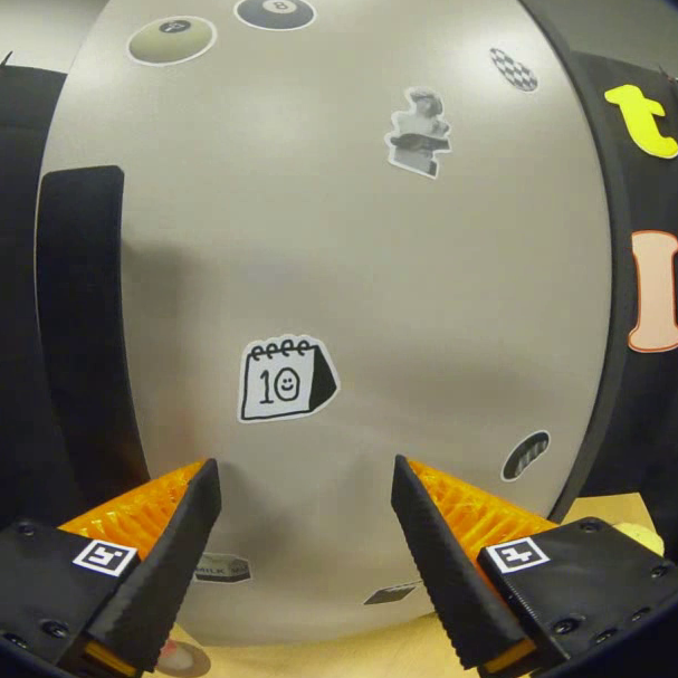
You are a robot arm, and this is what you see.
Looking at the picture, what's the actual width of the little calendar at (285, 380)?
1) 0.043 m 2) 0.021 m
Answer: 1) 0.043 m
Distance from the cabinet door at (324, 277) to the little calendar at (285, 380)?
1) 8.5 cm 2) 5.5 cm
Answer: 2) 5.5 cm
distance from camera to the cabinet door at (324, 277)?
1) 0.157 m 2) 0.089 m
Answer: 1) 0.157 m
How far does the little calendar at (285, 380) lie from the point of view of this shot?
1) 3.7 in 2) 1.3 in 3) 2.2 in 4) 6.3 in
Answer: 4) 6.3 in
